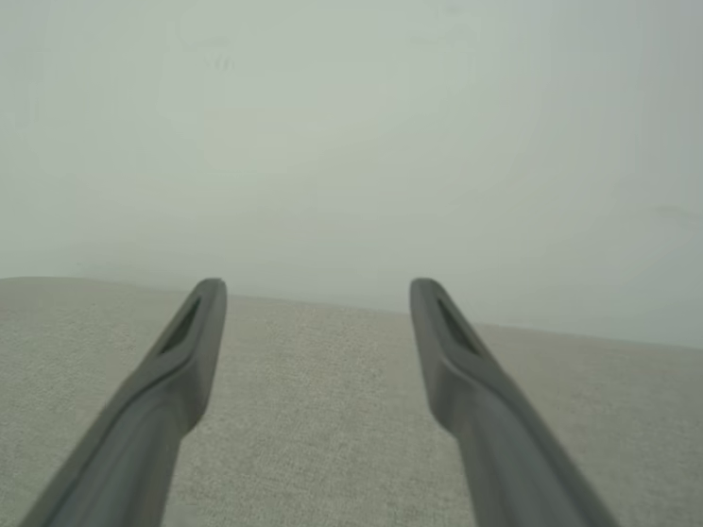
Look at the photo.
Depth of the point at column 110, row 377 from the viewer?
approximately 36.6 centimetres

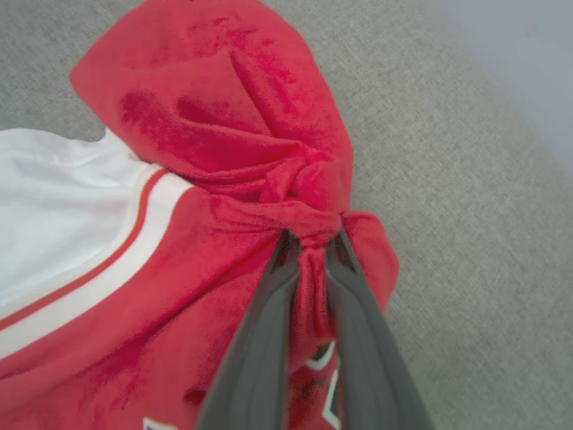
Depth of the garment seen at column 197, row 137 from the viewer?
approximately 11.3 centimetres

